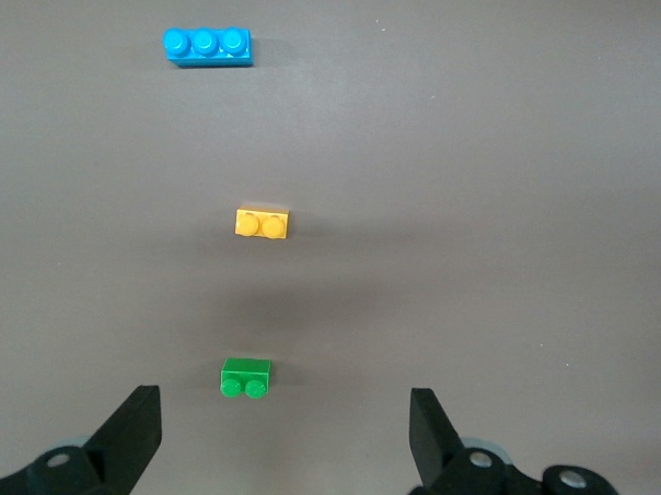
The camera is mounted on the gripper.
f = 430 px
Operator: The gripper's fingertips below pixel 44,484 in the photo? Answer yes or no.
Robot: No.
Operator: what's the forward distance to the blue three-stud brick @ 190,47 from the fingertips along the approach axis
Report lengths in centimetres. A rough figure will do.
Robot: 33 centimetres.
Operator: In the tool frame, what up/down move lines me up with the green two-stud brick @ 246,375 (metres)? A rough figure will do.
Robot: Down: 0.16 metres.
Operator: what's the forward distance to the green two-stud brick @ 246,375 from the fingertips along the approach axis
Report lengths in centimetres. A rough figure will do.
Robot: 39 centimetres.
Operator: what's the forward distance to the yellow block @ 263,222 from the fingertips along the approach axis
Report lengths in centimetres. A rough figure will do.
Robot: 36 centimetres.
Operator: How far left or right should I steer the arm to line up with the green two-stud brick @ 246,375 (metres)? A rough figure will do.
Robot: Left: 0.08 metres.
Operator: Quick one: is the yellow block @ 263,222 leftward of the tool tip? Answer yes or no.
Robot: Yes.
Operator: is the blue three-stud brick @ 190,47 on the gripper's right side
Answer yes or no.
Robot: No.
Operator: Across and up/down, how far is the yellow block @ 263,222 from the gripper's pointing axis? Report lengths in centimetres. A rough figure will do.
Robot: Left: 5 centimetres; up: 5 centimetres.
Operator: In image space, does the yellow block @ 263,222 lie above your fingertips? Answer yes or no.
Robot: Yes.
